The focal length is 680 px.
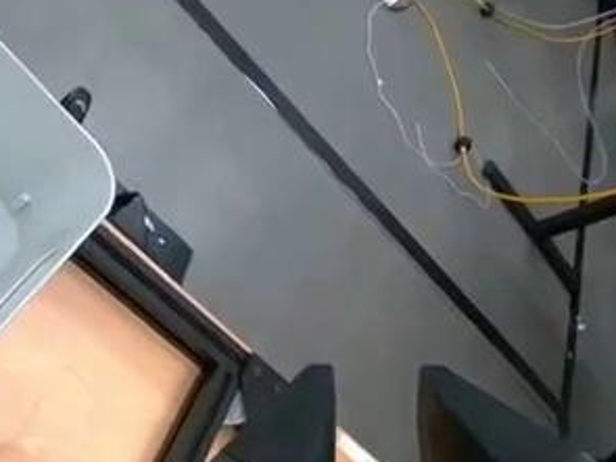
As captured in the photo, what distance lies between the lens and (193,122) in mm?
1822

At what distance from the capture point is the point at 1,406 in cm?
33.0

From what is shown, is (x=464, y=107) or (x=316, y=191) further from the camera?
(x=464, y=107)

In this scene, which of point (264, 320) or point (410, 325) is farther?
point (410, 325)

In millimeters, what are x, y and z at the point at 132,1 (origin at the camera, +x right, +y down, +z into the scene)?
(-451, -588, 1801)

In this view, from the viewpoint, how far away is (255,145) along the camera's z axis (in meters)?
1.97

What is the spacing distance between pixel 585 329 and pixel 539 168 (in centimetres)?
81.2

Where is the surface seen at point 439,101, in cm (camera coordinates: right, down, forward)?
(53.6, -52.1, 281.2)

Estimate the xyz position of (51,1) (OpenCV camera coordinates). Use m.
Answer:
(-0.596, -0.531, 1.623)

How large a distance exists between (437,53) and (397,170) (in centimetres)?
74.2

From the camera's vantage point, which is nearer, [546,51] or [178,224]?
[178,224]

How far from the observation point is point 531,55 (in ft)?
12.04

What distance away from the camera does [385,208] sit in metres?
2.31

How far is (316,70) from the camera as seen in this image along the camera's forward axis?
2273 millimetres

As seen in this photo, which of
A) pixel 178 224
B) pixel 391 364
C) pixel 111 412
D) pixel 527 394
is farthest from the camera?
pixel 527 394

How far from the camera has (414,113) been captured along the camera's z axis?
2.64 m

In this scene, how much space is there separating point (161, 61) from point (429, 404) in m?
1.82

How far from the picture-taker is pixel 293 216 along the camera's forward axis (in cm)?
199.4

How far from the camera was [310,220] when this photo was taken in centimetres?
203.3

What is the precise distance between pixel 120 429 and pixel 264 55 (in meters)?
1.84

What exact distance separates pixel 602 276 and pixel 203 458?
3.57 m

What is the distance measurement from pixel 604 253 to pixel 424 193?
167.5cm

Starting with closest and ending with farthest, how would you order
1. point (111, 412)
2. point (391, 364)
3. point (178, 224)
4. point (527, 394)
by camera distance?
1. point (111, 412)
2. point (178, 224)
3. point (391, 364)
4. point (527, 394)
